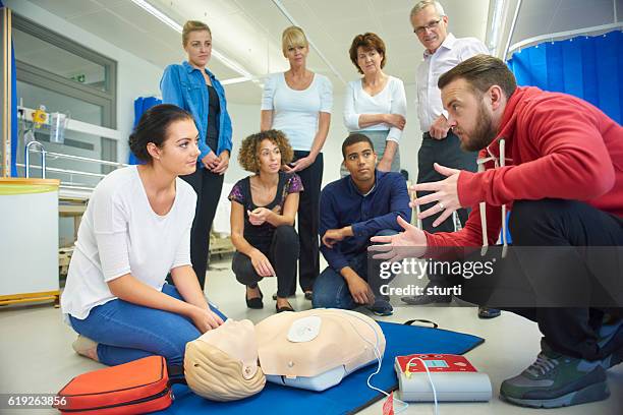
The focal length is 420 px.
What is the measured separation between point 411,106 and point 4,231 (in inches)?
237

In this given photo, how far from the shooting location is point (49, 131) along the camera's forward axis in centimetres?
490

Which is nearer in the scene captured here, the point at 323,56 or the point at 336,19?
the point at 336,19

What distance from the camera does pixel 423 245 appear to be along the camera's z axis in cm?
134

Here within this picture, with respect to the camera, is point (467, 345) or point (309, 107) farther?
point (309, 107)

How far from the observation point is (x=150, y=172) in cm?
148

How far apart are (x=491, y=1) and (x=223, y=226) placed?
12.7 ft

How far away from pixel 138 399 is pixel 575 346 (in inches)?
42.7

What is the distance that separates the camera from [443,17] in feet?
7.59

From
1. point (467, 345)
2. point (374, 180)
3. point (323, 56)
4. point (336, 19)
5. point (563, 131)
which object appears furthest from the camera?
point (323, 56)

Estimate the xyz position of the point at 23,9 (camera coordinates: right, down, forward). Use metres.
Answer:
(-3.03, -2.09, 4.45)

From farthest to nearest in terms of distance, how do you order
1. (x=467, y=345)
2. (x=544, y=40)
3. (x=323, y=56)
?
1. (x=323, y=56)
2. (x=544, y=40)
3. (x=467, y=345)

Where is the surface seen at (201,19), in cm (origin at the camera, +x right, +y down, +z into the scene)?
(-126, -215, 483)

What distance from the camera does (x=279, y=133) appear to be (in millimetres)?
2430

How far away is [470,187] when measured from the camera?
1.08 m

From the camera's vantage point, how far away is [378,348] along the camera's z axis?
1318 millimetres

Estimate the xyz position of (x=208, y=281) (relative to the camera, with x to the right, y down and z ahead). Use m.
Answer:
(-0.87, 0.62, 3.54)

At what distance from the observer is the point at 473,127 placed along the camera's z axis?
1.23 metres

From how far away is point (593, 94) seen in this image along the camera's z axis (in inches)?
137

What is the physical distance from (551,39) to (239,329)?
393 centimetres

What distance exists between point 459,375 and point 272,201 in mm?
1464

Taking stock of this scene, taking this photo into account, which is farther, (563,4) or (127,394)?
(563,4)

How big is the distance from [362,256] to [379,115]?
0.88 meters
